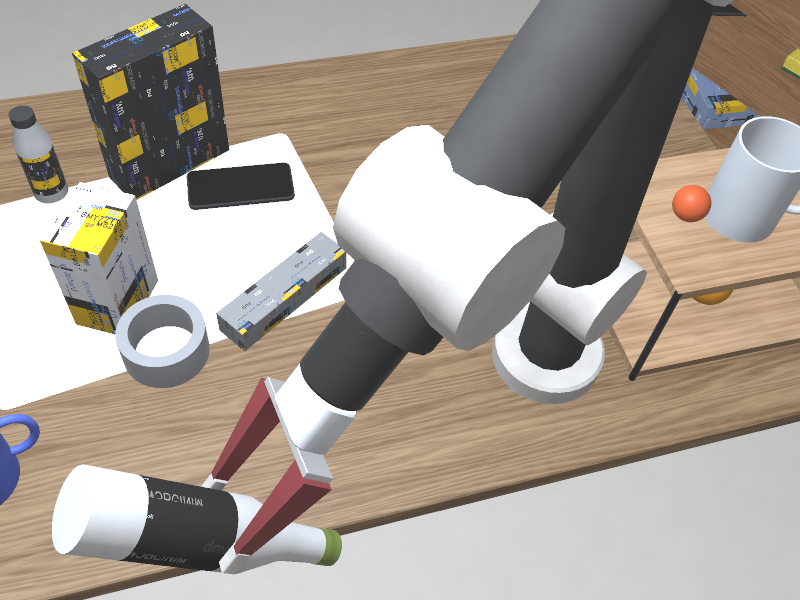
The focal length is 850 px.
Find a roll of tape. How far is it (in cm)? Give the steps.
Location: (156, 318)
Opposite edges: (148, 297), (178, 384)
Size in the image = sqrt((178 - 148)**2 + (384 - 297)**2) = 92 px
Physical size ~ 11.4 cm
Distance from the camera = focal length * physical size / size in the image = 850 * 11.4 / 92 = 105.3 cm
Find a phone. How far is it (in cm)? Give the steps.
Location: (240, 186)
Opposite edges: (188, 190), (292, 181)
Size in the image = sqrt((292 - 188)**2 + (190 - 181)**2) = 104 px
Physical size ~ 14.7 cm
Distance from the camera = focal length * physical size / size in the image = 850 * 14.7 / 104 = 120.1 cm
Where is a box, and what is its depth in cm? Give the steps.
Location: (100, 255)
Opposite edges: (78, 184), (116, 324)
Size in the image = sqrt((116 - 78)**2 + (324 - 184)**2) = 145 px
Physical size ~ 17.2 cm
Distance from the camera = focal length * physical size / size in the image = 850 * 17.2 / 145 = 100.8 cm
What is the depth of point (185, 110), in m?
1.14
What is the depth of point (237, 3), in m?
2.69
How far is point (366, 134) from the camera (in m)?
1.30
